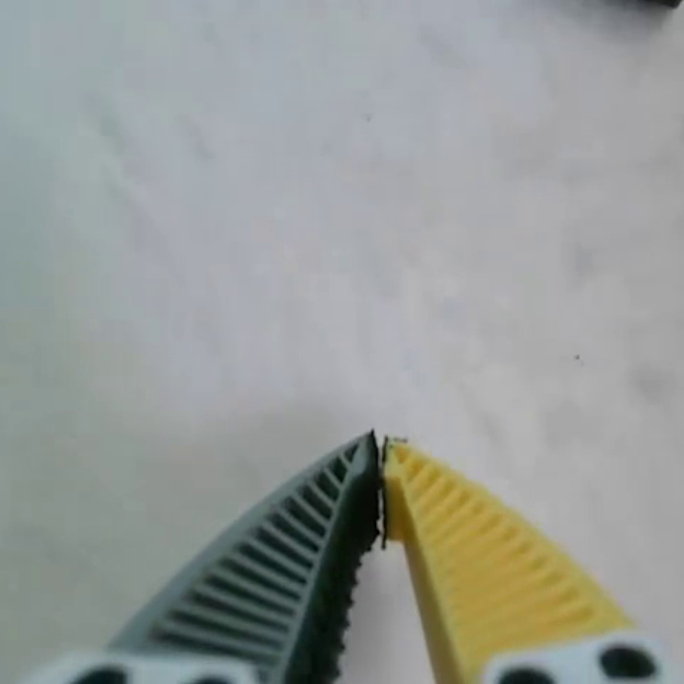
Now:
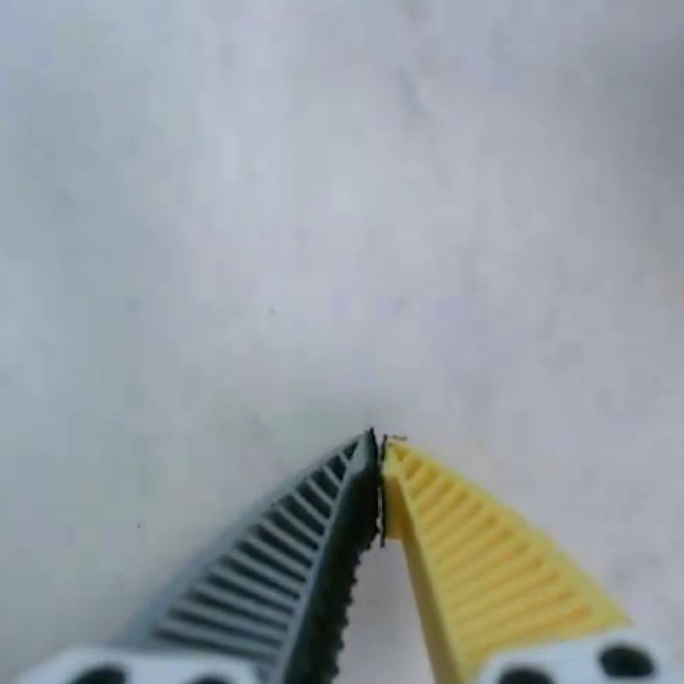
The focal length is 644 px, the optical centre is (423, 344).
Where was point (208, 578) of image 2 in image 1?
on the gripper
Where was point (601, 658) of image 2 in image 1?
on the gripper
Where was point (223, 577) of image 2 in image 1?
on the gripper
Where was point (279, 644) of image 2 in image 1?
on the gripper
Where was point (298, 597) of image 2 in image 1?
on the gripper
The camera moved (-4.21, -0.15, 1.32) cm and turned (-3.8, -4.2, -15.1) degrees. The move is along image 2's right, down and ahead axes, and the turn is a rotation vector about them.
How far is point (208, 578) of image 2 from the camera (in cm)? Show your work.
In image 1: it moves with the camera, so can't triangulate
Depth by eye ≈ 9.0 cm
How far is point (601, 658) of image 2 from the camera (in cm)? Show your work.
In image 1: it moves with the camera, so can't triangulate
Depth by eye ≈ 7.6 cm
